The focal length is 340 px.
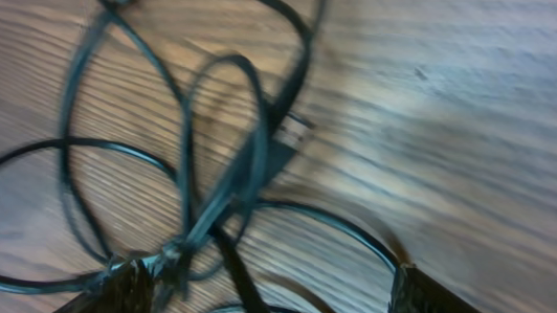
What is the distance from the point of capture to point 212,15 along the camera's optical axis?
6.99 inches

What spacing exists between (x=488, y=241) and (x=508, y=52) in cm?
7.1

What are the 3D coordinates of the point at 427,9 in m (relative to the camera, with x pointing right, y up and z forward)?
(0.060, 0.059, 0.135)

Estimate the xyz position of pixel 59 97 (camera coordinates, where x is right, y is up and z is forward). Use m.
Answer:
(-0.151, 0.040, 0.232)

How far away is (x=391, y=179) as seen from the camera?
143 millimetres

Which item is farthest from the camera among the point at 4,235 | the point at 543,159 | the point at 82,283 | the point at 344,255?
the point at 4,235

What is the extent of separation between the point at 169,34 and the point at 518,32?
165 millimetres

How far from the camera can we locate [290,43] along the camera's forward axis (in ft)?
0.523

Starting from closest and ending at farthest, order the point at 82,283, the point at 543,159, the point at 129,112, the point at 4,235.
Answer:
the point at 543,159 → the point at 129,112 → the point at 82,283 → the point at 4,235

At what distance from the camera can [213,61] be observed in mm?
178

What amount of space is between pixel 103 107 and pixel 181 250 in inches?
4.21

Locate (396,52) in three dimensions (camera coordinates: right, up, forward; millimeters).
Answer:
(49, 43, 140)

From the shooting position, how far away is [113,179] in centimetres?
21.2

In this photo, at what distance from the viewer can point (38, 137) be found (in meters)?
0.243

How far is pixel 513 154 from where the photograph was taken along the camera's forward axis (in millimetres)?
124

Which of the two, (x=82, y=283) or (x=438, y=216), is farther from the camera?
(x=82, y=283)

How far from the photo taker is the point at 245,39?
16.9 cm

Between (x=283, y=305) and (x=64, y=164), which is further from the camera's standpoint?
(x=64, y=164)

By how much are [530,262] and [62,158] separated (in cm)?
26.7

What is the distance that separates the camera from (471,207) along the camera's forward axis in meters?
0.131

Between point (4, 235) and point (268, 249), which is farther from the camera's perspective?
point (4, 235)

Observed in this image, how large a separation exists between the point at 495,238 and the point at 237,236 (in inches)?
4.41

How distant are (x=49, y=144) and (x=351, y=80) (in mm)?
215
